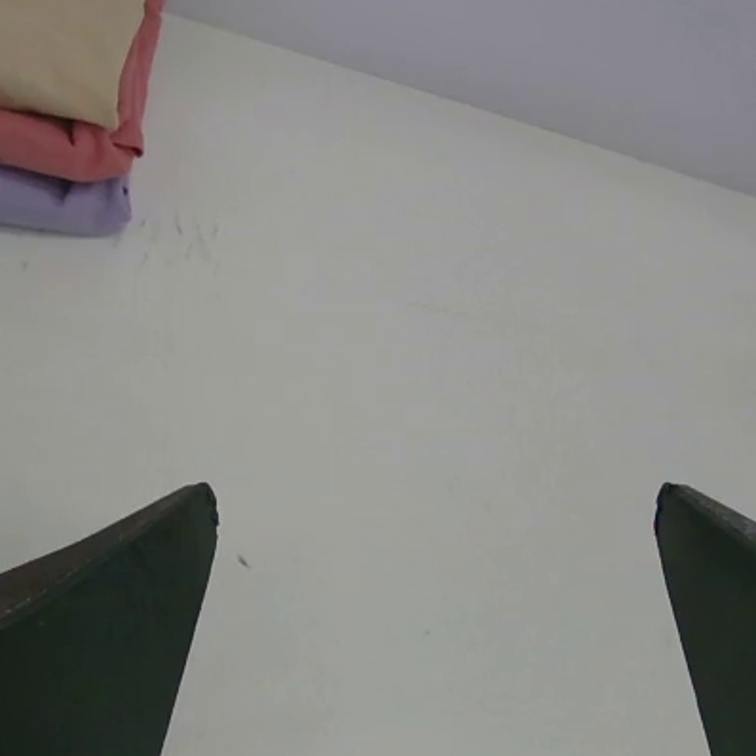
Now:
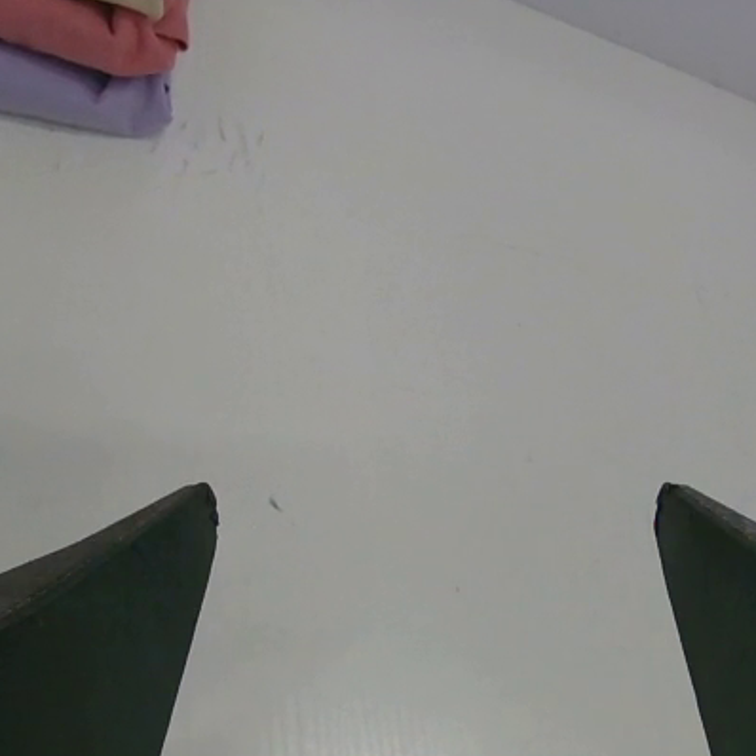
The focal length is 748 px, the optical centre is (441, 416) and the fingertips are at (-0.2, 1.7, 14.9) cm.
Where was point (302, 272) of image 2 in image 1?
[259, 348]
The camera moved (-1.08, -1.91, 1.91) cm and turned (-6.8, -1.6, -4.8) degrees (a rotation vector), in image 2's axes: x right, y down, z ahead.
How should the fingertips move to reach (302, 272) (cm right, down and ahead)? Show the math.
Same point in image 1: (259, 348)
Lens distortion: small
With the camera's turn undone = (259, 348) rotated by (6.8, 1.6, 4.8) degrees = (288, 243)
Parallax in y = 243 − 272 = -29 px
Pixels from centre = 243 − 416 = -173 px
Depth = (focal length × move down − pixels from centre × move ahead) ÷ parallax = (748 × (-1.91) − (-173) × 1.91) ÷ (-29) = (-1428.68 − (-330.43)) ÷ (-29) = -1098.25 ÷ (-29) = 37.9 cm
Right of the camera = (x − centre x) × depth ÷ focal length = (302 − 441) × 37.9 ÷ 748 = -7.0 cm
Down from the camera = (y − centre y) × depth ÷ focal length = (272 − 416) × 37.9 ÷ 748 = -7.3 cm
From the fingertips = (right, down, depth) − fingertips = (-7.0, -7.3, 37.9) − (-0.2, 1.7, 14.9) = (-6.8, -9.0, 23.0) cm
Would closing now pinch that exact spot? no
